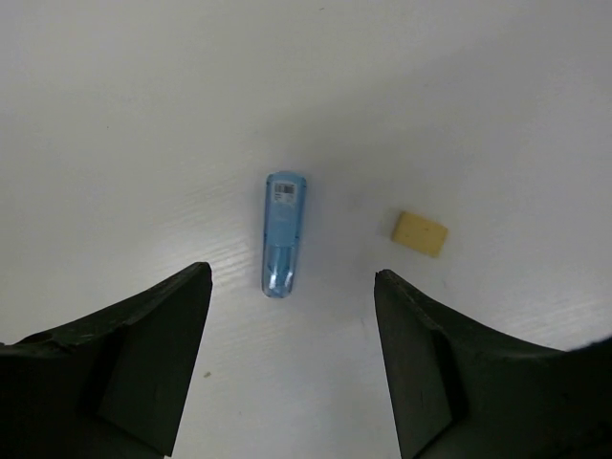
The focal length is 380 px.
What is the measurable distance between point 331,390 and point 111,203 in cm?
20.4

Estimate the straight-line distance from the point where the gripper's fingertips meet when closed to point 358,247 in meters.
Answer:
0.119

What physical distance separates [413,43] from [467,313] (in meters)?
0.188

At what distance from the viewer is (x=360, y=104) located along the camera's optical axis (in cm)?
25.1

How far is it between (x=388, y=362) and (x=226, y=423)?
19.7 centimetres

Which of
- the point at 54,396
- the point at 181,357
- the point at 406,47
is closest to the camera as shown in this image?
the point at 54,396

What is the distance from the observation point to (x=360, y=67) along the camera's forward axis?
9.79 inches

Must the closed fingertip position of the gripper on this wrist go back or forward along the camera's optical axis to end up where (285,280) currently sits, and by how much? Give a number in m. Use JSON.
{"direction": "forward", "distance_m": 0.106}

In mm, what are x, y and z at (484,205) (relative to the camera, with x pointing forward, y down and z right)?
(257, -19, 123)

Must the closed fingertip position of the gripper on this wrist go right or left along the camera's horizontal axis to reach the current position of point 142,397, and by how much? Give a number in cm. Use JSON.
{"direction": "left", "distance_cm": 3.4}

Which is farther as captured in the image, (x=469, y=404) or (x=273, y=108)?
(x=273, y=108)

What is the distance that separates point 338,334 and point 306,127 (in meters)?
0.145

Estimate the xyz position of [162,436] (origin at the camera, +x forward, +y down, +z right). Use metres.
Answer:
(0.104, 0.057, -0.040)

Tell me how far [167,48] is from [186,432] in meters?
0.271

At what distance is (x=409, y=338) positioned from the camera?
9.8 centimetres

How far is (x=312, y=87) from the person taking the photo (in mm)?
250

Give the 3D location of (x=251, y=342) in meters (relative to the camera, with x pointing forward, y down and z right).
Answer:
(0.267, 0.078, -0.038)

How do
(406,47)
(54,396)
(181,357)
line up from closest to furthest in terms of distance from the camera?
(54,396) → (181,357) → (406,47)

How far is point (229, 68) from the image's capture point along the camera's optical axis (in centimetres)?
24.9

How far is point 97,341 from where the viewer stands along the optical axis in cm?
7.3

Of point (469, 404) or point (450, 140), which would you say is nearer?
point (469, 404)

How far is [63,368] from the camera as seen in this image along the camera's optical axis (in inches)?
2.44

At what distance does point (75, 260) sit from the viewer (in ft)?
0.859

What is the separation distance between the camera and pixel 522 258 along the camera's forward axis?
261 millimetres

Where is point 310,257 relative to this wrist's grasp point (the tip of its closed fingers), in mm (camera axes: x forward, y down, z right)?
(112, 1, 9)

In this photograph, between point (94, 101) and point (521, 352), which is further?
point (94, 101)

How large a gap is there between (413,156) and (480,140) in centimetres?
4.7
